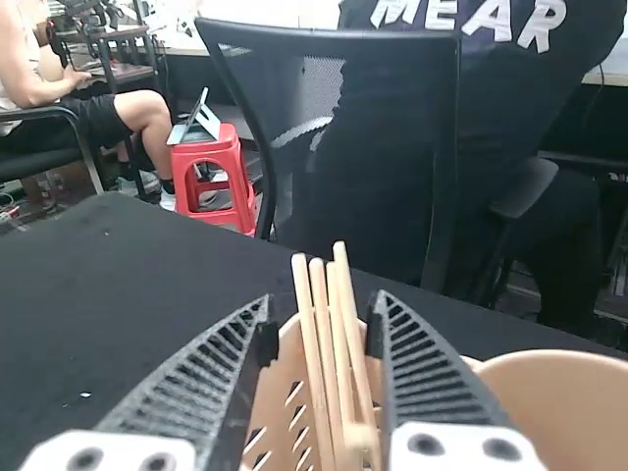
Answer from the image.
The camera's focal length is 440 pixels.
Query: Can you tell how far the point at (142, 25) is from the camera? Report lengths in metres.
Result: 1.866 metres
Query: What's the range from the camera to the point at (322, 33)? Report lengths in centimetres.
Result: 53.8 centimetres
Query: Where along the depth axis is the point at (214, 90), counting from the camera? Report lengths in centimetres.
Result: 193.8 centimetres
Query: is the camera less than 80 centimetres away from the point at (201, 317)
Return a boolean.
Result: true
